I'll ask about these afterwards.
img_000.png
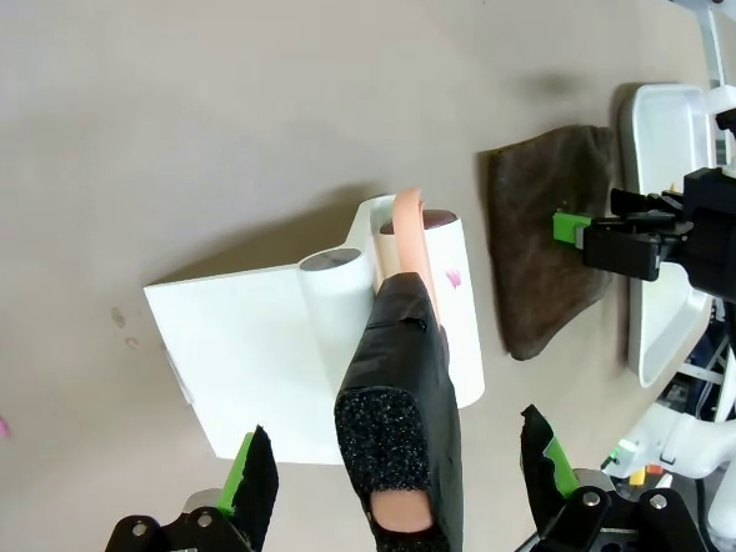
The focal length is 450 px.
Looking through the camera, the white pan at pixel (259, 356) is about 19.2 cm away.
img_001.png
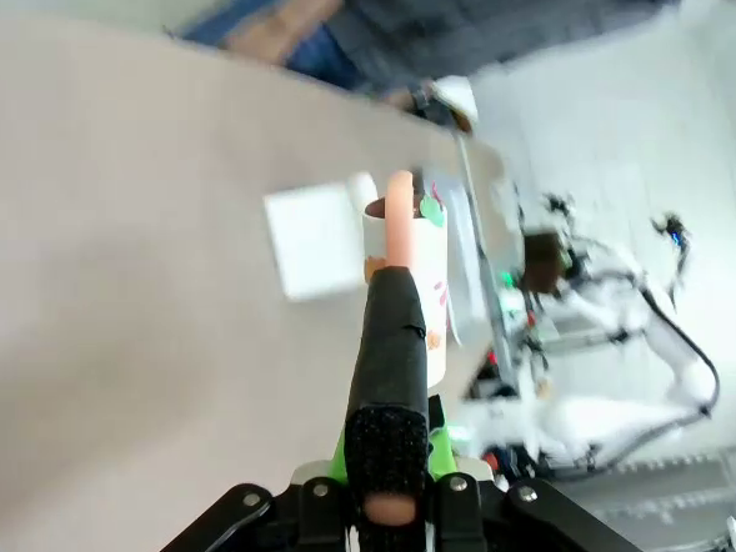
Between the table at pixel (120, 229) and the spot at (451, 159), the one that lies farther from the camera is the spot at (451, 159).
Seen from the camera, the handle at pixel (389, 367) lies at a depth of 11.1 cm.
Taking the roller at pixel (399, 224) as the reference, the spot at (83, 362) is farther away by 6.4 cm.
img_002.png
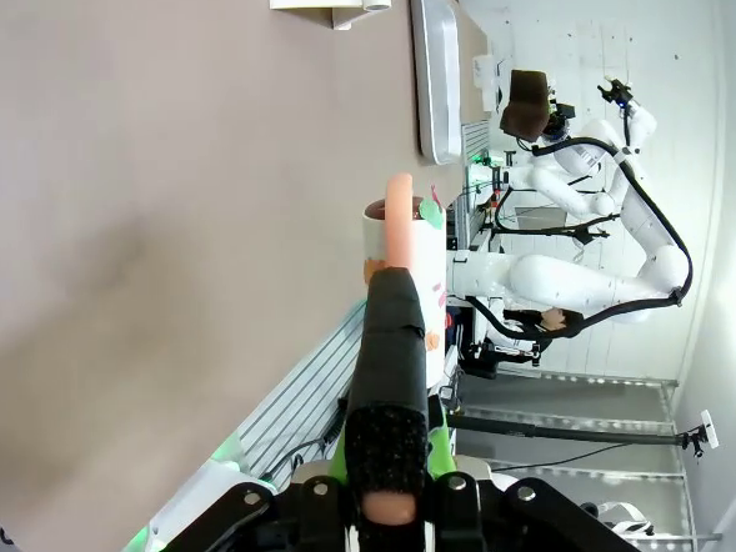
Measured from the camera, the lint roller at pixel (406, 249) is 18.1 cm away.
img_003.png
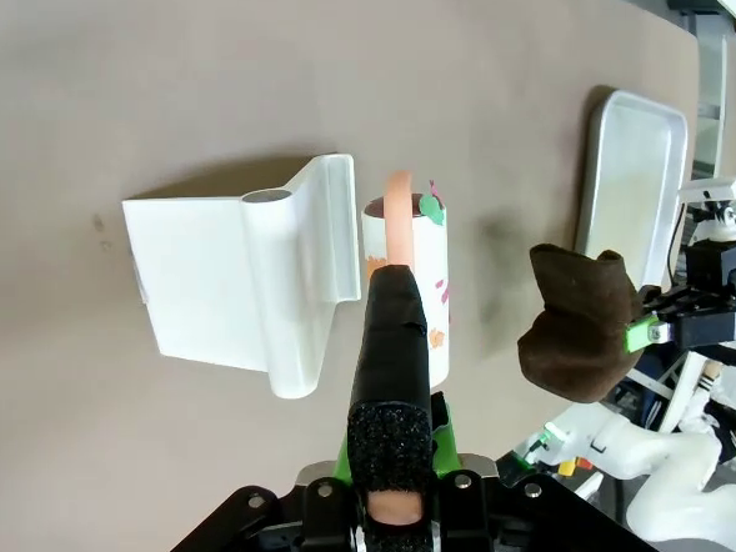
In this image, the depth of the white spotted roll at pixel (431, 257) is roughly 19.9 cm.
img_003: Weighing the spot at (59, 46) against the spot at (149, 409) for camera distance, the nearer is the spot at (59, 46).
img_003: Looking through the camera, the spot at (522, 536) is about 9.0 cm away.
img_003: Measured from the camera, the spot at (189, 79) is 22.9 cm away.
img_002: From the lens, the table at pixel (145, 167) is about 25.0 cm away.
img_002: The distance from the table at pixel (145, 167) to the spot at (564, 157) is 115.8 cm.
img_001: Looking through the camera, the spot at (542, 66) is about 373.8 cm away.
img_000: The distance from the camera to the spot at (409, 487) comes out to 10.1 cm.
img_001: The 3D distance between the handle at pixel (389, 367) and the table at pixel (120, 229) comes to 25.7 cm.
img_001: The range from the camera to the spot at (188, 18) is 148.0 cm.
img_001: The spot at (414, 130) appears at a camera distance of 89.7 cm.
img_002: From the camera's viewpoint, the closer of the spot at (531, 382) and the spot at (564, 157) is the spot at (564, 157).
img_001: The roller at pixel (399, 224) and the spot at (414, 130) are 77.2 cm apart.
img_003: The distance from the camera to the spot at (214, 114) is 24.4 cm.
